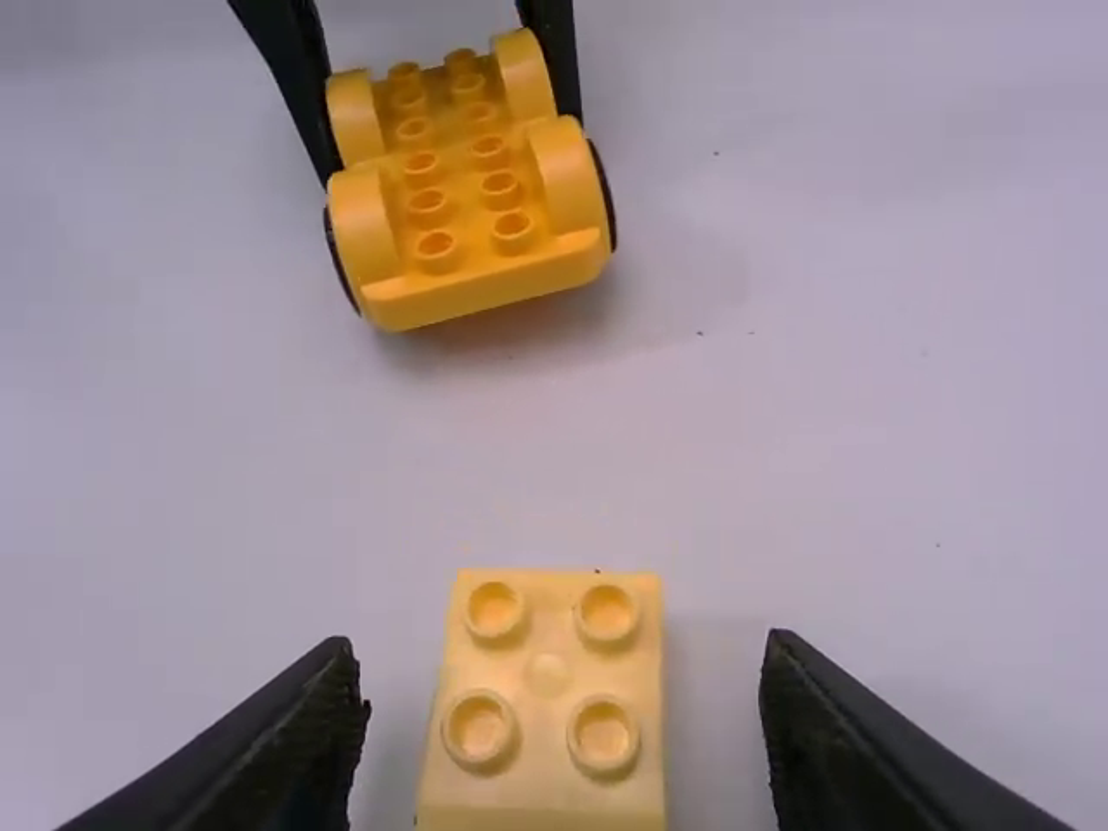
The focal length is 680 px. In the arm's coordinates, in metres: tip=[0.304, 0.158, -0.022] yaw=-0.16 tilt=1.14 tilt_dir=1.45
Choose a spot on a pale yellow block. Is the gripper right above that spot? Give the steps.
Pale yellow block: pixel (544, 677)
Spot straight below the gripper: (561, 672)
Offset right in the picture: about -0.003 m
Offset up in the picture: about -0.001 m
Picture right, in the arm's axes = (cos(yaw), sin(yaw)) = (cos(-0.16), sin(-0.16)) = (0.987, -0.159)
Picture up, in the arm's axes = (-sin(yaw), cos(yaw)) = (0.159, 0.987)
Move = offset right * picture right + offset up * picture up = -0.003 * (0.987, -0.159) + (-0.001) * (0.159, 0.987) = (-0.003, -0.001) m
New position = tip + move = (0.304, 0.158) + (-0.003, -0.001) = (0.301, 0.157) m
Distance to move = sqrt((-0.003)^2 + (-0.001)^2) = 0.003 m
Lined up (within 0.02 m)? 0.003 < 0.02, so yes
